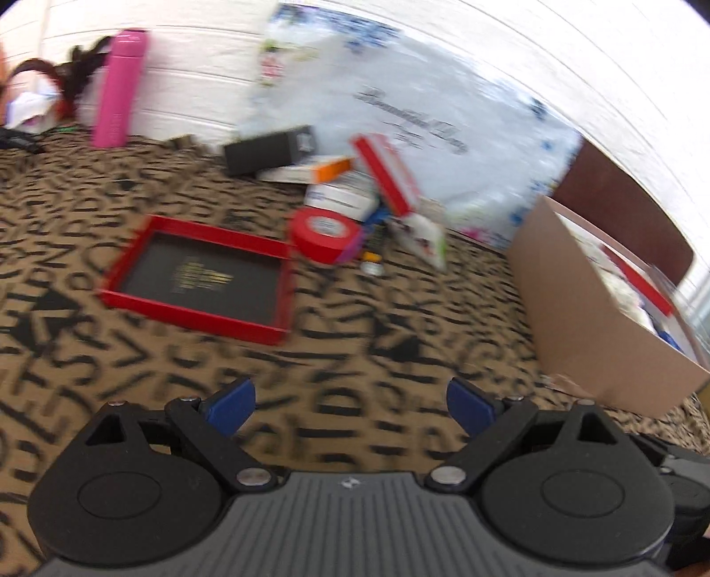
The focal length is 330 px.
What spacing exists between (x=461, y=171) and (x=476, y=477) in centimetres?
46.5

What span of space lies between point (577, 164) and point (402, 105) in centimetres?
29.1

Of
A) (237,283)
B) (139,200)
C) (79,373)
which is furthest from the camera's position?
(139,200)

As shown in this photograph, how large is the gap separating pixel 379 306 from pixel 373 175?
142mm

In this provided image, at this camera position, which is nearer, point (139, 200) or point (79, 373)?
point (79, 373)

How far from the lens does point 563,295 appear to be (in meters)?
0.308

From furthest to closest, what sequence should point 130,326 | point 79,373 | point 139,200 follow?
point 139,200
point 130,326
point 79,373

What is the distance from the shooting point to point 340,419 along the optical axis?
199 millimetres

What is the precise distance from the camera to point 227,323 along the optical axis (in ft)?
0.686

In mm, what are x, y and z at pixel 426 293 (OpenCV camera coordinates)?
(77, -8, 330)

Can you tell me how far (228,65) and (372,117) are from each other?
0.767ft

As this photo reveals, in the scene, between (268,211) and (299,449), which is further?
(268,211)

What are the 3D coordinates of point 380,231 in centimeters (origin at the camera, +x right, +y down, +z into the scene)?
(3.4, -7.8, 36.6)

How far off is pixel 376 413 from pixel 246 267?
0.159 m

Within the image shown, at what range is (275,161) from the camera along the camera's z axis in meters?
0.367

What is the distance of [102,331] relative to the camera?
176 millimetres

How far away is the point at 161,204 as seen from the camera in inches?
11.57

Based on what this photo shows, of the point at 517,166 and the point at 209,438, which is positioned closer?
the point at 209,438

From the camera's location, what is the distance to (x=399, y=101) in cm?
38.8

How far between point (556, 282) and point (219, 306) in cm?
34.8

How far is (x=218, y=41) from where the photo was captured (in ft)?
1.136

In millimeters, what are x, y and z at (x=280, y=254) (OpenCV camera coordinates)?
(-62, -41, 291)

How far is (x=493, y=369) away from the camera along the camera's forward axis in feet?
0.901
